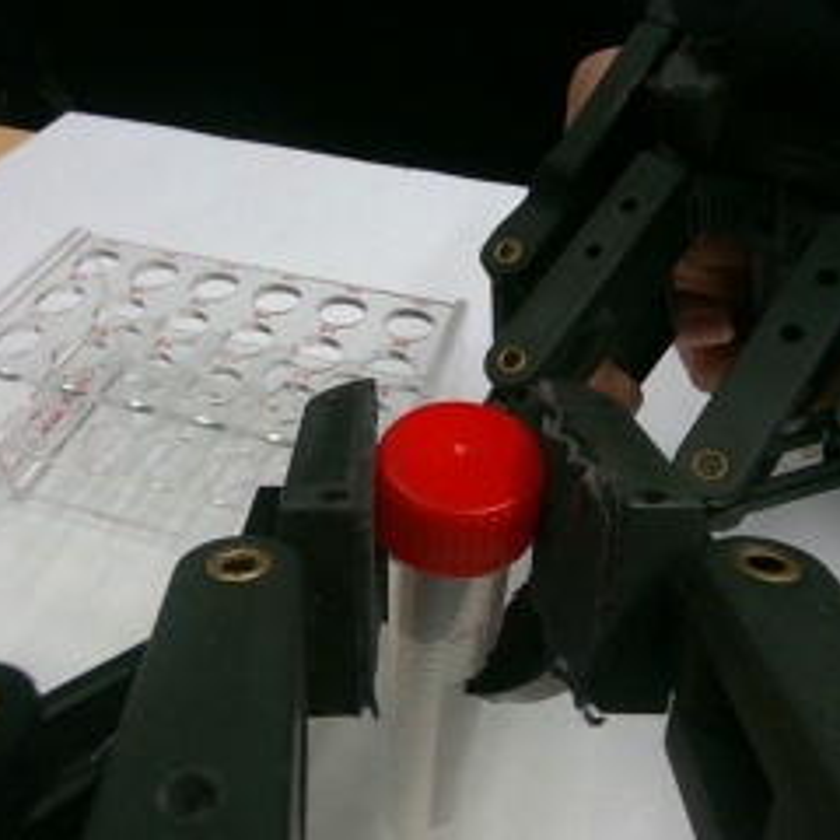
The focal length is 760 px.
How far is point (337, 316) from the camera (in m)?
0.263
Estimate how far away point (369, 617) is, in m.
0.079
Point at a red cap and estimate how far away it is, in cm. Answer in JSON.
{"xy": [460, 467], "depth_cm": 8.8}
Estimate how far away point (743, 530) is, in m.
0.284
